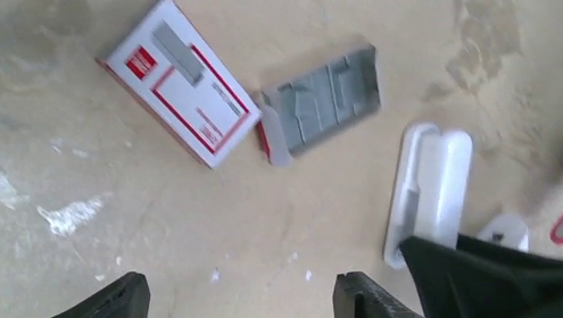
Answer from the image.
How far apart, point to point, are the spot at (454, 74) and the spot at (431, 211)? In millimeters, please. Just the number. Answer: 101
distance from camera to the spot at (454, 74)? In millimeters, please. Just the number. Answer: 347
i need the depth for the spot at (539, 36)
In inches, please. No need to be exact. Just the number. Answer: 16
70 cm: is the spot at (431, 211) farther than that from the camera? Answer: No
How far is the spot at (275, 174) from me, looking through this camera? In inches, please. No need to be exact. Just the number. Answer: 11
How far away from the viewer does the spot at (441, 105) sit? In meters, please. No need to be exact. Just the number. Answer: 0.35
